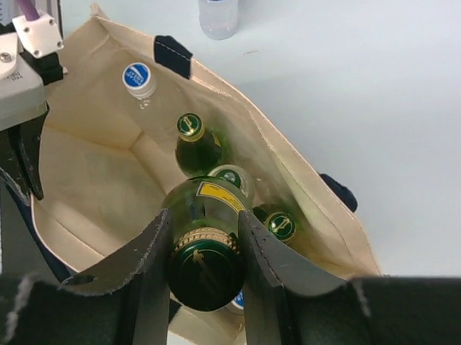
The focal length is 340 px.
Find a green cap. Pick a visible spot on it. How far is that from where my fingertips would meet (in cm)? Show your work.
Where the fingertips would meet: pixel (207, 215), depth ≈ 14.9 cm
Green cap: pixel (204, 265), depth ≈ 11.6 cm
Ahead = object depth - fingertip depth = 11.6 - 14.9 = -3.3 cm
Right of the fingertips ≈ -0.1 cm
Down from the fingertips ≈ 1.4 cm
Total distance = √(ahead² + right² + down²) = √((-3.3)² + (-0.1)² + 1.4²) = 3.6 cm
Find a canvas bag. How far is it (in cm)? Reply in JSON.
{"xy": [108, 178], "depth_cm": 41.6}
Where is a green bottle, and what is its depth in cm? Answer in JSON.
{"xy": [199, 149], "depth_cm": 37.9}
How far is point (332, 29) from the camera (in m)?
0.54
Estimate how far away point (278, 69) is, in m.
0.54
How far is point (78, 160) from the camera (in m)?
0.38
